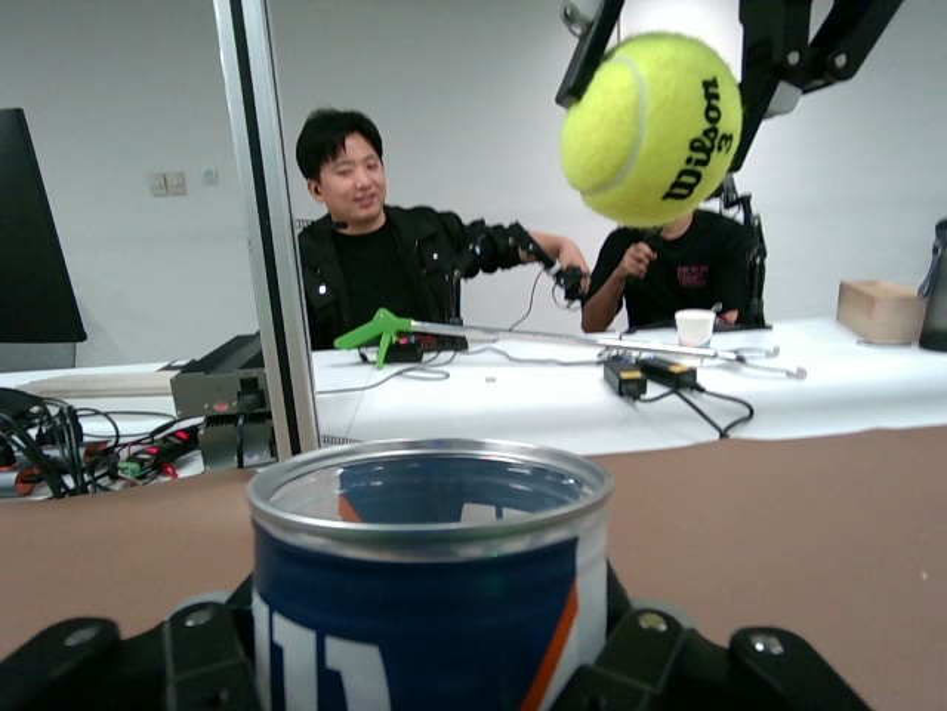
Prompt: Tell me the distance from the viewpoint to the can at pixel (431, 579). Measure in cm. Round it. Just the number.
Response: 9

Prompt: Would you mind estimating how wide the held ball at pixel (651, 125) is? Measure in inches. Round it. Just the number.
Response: 3

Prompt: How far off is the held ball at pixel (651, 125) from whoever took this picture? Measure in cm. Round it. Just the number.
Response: 28

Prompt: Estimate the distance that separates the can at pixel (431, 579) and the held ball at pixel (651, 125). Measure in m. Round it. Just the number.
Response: 0.26

